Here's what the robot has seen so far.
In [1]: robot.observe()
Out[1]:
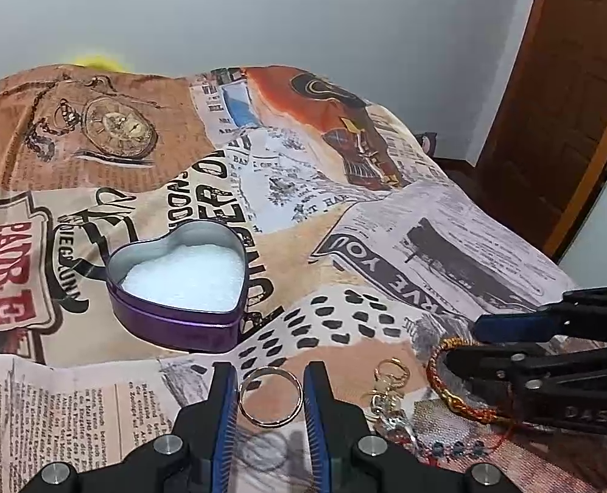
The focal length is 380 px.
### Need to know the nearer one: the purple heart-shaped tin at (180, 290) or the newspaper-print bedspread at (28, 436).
the newspaper-print bedspread

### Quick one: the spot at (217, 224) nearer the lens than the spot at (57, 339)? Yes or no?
no

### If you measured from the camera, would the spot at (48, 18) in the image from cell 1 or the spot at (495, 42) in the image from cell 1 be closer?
the spot at (48, 18) in the image from cell 1

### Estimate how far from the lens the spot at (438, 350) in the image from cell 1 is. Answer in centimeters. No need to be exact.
21 centimetres

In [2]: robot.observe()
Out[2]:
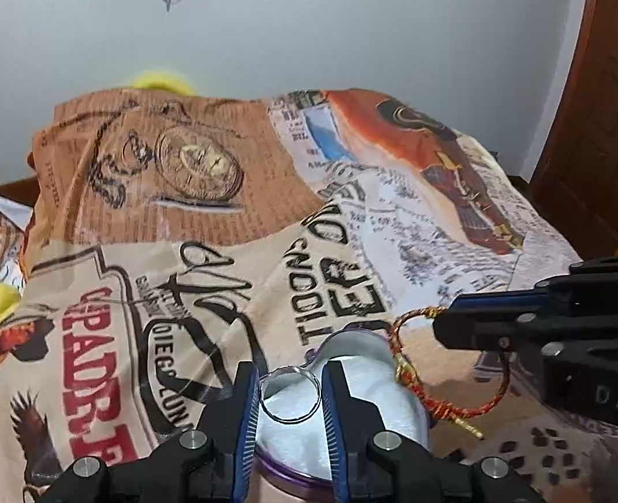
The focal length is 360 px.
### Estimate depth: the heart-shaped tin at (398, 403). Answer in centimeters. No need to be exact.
18 centimetres

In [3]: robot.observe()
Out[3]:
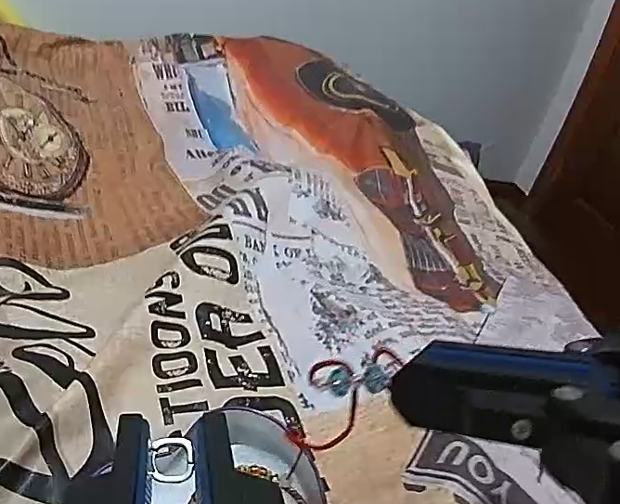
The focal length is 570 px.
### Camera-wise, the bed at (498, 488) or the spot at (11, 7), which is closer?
the bed at (498, 488)

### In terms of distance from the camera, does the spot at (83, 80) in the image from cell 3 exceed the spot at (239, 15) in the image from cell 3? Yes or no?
no

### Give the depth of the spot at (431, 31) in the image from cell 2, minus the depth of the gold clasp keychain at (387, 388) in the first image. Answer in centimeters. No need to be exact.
105 centimetres

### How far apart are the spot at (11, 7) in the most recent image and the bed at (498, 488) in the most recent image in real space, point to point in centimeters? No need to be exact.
129 centimetres

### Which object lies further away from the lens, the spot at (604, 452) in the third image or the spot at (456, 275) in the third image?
the spot at (456, 275) in the third image

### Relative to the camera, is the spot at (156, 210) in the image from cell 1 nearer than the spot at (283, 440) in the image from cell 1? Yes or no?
no

